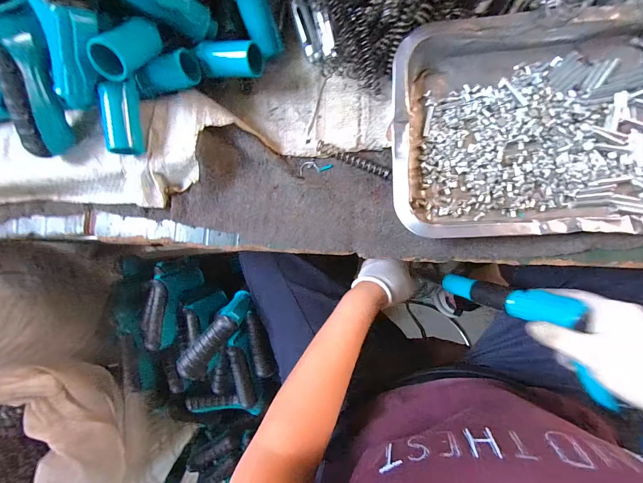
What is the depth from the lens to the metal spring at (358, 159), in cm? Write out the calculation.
Opposite edges: (316, 147), (392, 174)
True span across the view ≈ 7.9 cm
Span in pixels = √((392 - 316)² + (174 - 147)²) = 81 px
Focal length ≈ 300 px
Depth = focal length · true span / span in pixels = 300 · 7.9 / 81 = 29.3 cm
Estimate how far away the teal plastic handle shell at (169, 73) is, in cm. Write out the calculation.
Opposite edges: (136, 81), (200, 65)
True span across the view ≈ 6.3 cm
Span in pixels = √((200 - 136)² + (81 - 65)²) = 66 px
Depth = focal length · true span / span in pixels = 300 · 6.3 / 66 = 28.6 cm
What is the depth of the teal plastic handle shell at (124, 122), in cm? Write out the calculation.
Opposite edges: (117, 81), (125, 154)
True span across the view ≈ 6.9 cm
Span in pixels = √((125 - 117)² + (154 - 81)²) = 73 px
Depth = focal length · true span / span in pixels = 300 · 6.9 / 73 = 28.4 cm
